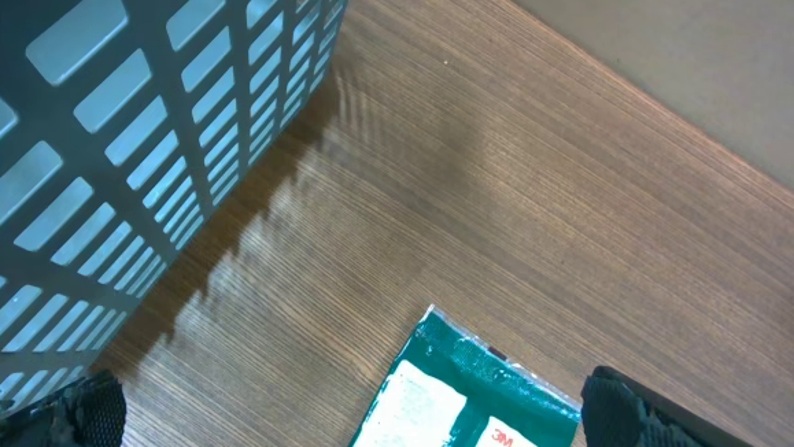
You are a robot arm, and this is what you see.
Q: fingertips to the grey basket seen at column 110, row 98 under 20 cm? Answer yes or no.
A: yes
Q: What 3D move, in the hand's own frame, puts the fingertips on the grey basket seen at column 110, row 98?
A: 7.1 cm to the left / 5.2 cm up / 6.1 cm forward
